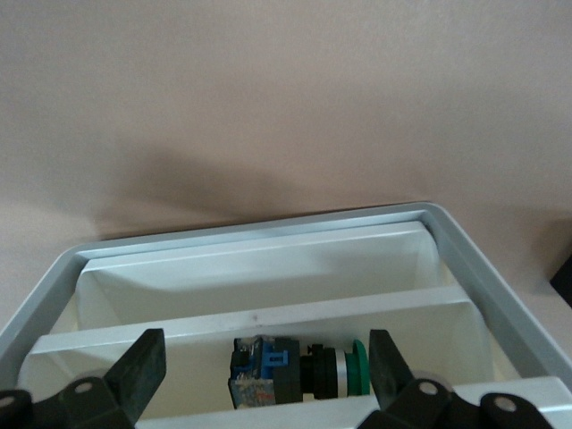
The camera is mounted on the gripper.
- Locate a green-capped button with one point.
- (299,371)
